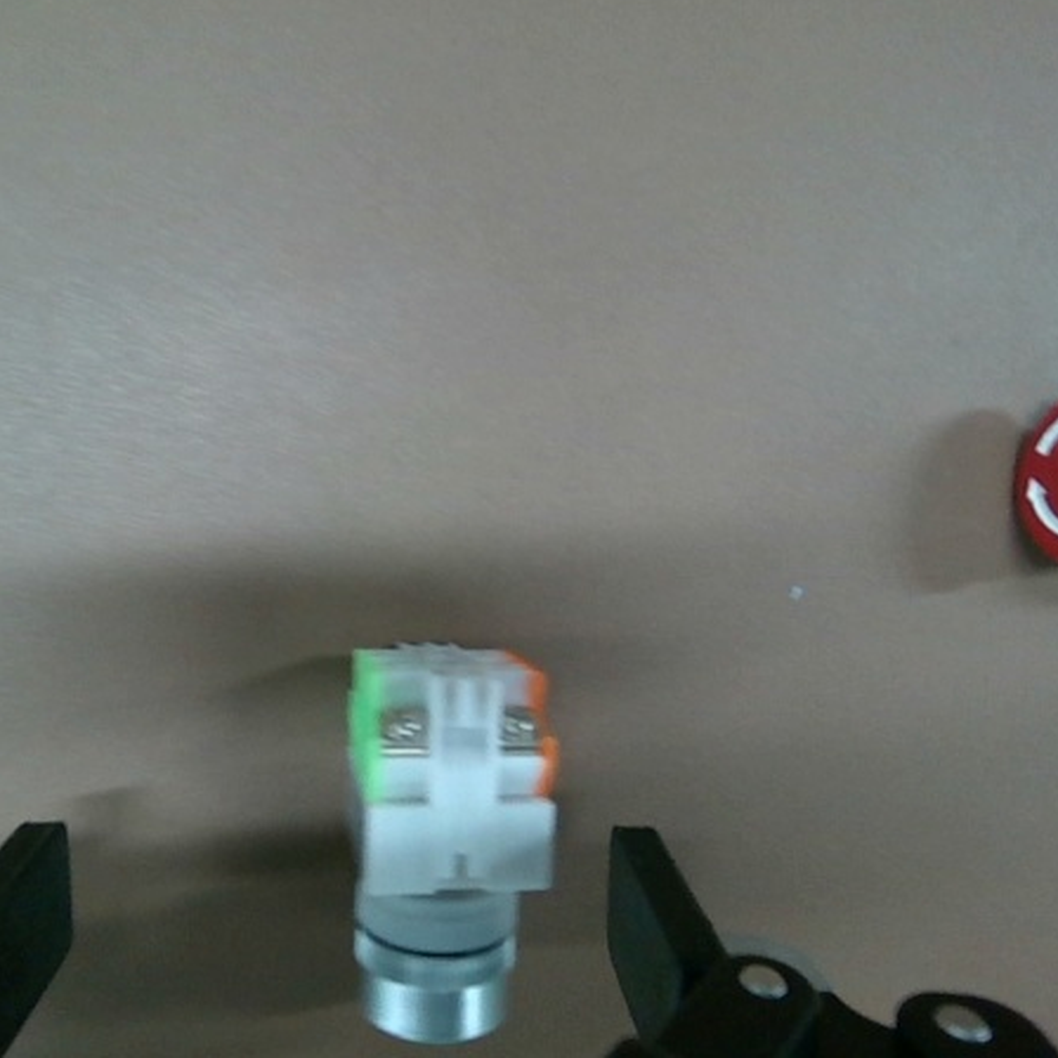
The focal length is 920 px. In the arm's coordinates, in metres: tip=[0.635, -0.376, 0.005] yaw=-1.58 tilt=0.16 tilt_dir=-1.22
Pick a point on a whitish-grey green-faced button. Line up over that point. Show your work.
Whitish-grey green-faced button: at (452, 832)
Going straight down, the gripper lands at: (341, 847)
Offset right in the picture ≈ 0.015 m
Offset up in the picture ≈ 0.011 m
Picture right, in the arm's axes = (cos(yaw), sin(yaw)) = (cos(-1.58), sin(-1.58)) = (-0.009, -1.000)
Picture up, in the arm's axes = (-sin(yaw), cos(yaw)) = (1.000, -0.009)
Move = offset right · picture right + offset up · picture up = 0.015 · (-0.009, -1.000) + 0.011 · (1.000, -0.009) = (0.011, -0.015) m
New position = tip + move = (0.635, -0.376) + (0.011, -0.015) = (0.646, -0.391) m
Length of the move = √(0.011² + (-0.015)²) = 0.019 m
Already lined up (within 0.02 m)? 0.019 < 0.02, so yes
